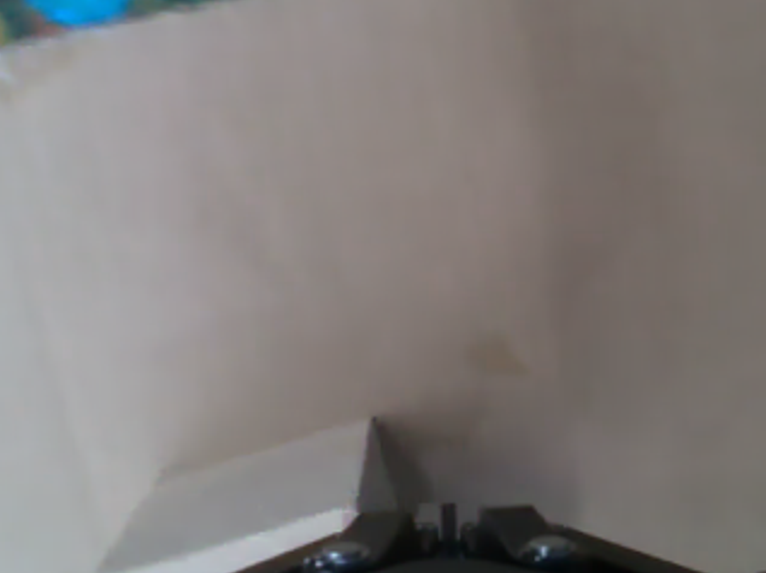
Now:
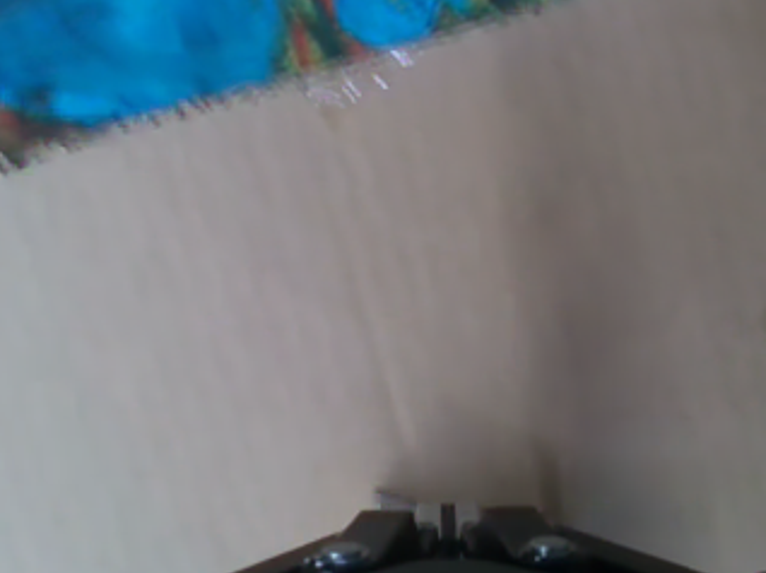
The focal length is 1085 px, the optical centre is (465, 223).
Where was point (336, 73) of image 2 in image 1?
[17, 50]
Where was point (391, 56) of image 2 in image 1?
[79, 37]
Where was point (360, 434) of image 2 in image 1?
[27, 431]
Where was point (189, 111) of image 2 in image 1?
out of view
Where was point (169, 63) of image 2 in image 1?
out of view
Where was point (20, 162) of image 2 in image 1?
out of view
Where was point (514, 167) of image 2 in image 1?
[203, 162]
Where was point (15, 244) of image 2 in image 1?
out of view
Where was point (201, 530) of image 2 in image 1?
out of view
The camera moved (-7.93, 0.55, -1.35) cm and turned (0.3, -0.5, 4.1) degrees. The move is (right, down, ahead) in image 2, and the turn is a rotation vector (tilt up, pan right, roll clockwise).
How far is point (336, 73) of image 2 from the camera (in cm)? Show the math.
Same point in image 1: (17, 50)
Lens distortion: small
Corrected for the turn = (17, 50) rotated by (-0.3, 0.5, -4.1) degrees = (17, 88)
Parallax in x = 17 - 336 = -319 px
Pixels from centre = 17 - 465 = -448 px
Depth = (focal length · move right - pixels from centre · move ahead) / parallax = (1085 · (-7.93) - (-448) · (-1.35)) / (-319) = (-8604.05 - 604.8) / (-319) = -9208.85 / (-319) = 28.9 cm
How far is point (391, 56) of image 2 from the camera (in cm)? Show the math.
Same point in image 1: (79, 37)
Lens distortion: small
Corrected for the turn = (79, 37) rotated by (-0.3, 0.5, -4.1) degrees = (78, 71)
Parallax in x = 78 - 391 = -313 px
Pixels from centre = 78 - 465 = -387 px
Depth = (focal length · move right - pixels from centre · move ahead) / parallax = (1085 · (-7.93) - (-387) · (-1.35)) / (-313) = (-8604.05 - 522.45) / (-313) = -9126.5 / (-313) = 29.2 cm
